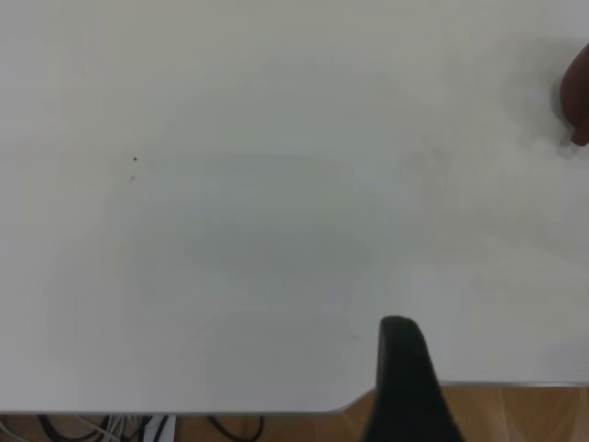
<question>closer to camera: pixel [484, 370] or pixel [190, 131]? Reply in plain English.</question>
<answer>Looking at pixel [484, 370] and pixel [190, 131], what sits nearer the lens is pixel [484, 370].</answer>
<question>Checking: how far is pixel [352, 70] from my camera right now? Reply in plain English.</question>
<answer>Along the camera's viewing axis, pixel [352, 70] is 60cm out.</answer>
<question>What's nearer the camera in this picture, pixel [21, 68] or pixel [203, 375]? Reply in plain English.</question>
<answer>Of pixel [21, 68] and pixel [203, 375], the one in front from the camera's view is pixel [203, 375].</answer>
